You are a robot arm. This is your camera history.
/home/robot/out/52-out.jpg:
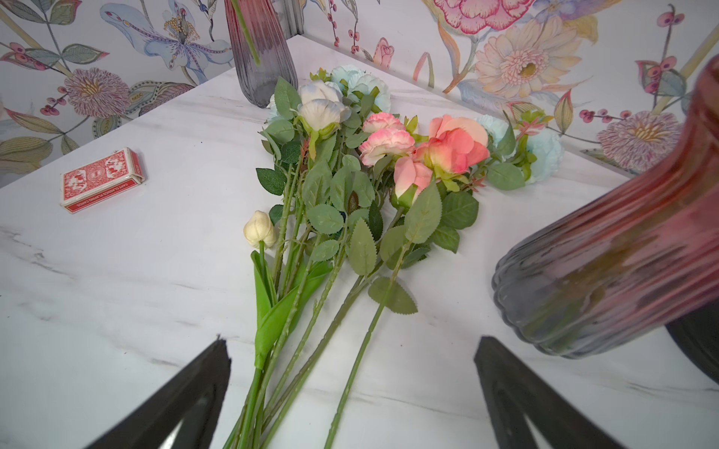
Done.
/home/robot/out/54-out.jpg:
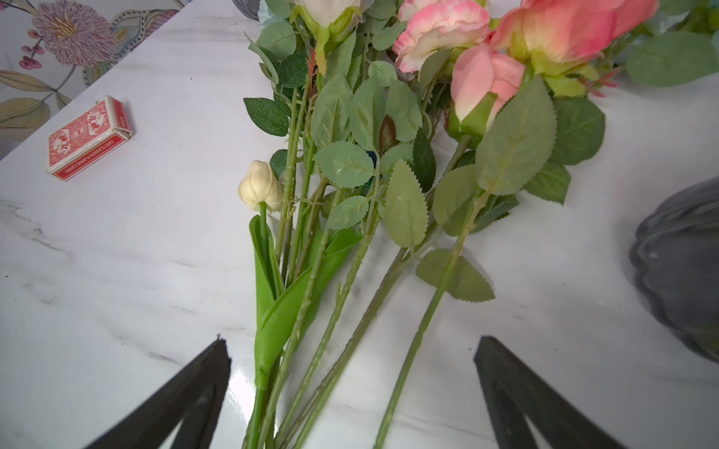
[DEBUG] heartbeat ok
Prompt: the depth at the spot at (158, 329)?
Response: 21.3 centimeters

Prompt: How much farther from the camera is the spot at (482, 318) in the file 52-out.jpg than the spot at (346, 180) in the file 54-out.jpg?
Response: 8.0 centimeters

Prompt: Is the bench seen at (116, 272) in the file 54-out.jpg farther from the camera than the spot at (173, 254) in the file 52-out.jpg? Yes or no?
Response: No

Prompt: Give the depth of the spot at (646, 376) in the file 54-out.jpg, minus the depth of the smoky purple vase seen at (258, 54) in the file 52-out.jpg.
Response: -25.1 centimeters

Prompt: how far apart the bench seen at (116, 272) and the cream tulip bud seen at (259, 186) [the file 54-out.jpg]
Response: 17.1 centimeters

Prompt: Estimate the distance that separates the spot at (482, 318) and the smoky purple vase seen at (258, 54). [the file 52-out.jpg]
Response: 45.8 centimeters

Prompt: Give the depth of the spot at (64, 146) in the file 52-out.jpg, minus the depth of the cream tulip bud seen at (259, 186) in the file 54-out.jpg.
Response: 25.6 centimeters

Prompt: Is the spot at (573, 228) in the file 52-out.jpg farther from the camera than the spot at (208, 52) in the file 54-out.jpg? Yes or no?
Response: No

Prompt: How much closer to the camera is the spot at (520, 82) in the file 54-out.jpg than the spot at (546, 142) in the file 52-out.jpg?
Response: 14.0 centimeters

